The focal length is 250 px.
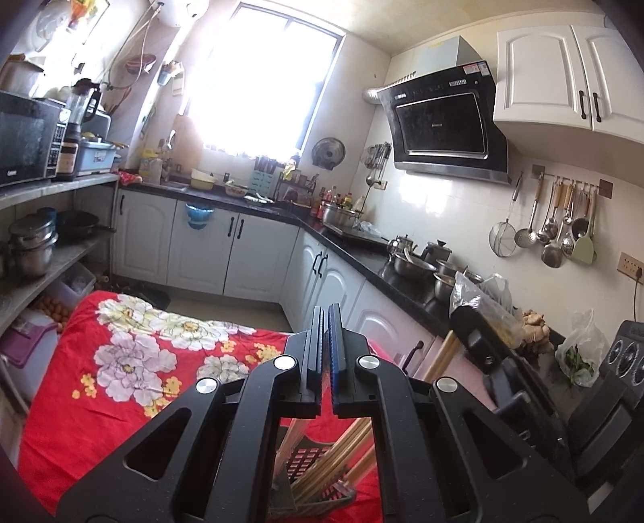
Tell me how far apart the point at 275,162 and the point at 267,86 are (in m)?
0.73

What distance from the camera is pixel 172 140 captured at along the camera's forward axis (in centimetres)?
134.2

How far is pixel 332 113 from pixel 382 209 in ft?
3.35

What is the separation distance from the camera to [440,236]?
127.0 cm

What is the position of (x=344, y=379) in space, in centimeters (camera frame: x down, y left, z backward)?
(4.1, -0.8, -7.5)

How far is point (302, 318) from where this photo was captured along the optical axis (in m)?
1.38

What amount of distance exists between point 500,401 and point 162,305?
5.467ft

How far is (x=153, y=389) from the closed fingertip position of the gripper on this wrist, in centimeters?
36.8

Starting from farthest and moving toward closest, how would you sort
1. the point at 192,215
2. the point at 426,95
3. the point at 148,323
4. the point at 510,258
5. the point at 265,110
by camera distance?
1. the point at 265,110
2. the point at 192,215
3. the point at 426,95
4. the point at 510,258
5. the point at 148,323

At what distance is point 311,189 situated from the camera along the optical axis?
2.05 metres

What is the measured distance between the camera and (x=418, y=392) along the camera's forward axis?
0.07 metres

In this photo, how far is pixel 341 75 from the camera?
1.89 meters

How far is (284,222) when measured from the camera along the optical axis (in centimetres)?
158.8

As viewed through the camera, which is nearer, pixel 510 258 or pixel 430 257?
pixel 510 258

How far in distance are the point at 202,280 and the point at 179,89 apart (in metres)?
1.55

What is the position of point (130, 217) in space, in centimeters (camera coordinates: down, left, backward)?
(-23.9, 117.9, -118.9)

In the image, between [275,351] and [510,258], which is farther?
[510,258]

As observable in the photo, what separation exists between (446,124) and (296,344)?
1385mm

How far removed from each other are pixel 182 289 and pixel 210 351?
128.1 centimetres

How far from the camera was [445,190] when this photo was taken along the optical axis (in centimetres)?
127.3

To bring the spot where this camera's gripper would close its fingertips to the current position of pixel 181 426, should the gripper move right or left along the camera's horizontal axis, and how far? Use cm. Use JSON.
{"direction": "left", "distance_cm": 4.0}

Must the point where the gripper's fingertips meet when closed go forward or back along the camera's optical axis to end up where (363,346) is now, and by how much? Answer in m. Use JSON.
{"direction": "back", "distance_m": 0.038}

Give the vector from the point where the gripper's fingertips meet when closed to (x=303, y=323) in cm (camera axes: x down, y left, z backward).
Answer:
(34.2, 10.0, -123.8)

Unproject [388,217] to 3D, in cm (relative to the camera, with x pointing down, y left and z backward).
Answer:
(-28.1, -47.8, -172.3)

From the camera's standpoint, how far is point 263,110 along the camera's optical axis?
184.3 centimetres

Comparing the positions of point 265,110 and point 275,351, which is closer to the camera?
point 275,351

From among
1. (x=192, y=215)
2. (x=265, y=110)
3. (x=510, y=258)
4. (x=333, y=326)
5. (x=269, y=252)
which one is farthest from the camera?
(x=265, y=110)
